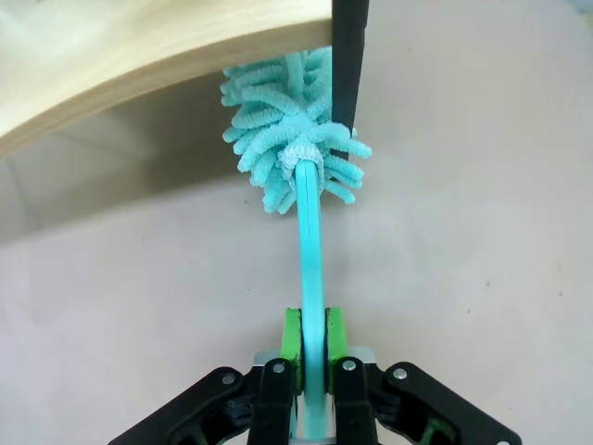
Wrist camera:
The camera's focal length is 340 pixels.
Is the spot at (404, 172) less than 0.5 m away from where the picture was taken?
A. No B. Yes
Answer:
B
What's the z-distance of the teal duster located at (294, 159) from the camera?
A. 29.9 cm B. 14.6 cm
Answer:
B
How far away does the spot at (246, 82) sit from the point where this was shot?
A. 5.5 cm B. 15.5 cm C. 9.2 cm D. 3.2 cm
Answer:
B
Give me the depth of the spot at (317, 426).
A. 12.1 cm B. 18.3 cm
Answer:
A
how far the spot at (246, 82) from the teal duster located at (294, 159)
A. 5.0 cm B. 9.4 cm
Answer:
A
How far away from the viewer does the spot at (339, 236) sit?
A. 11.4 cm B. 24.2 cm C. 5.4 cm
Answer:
B
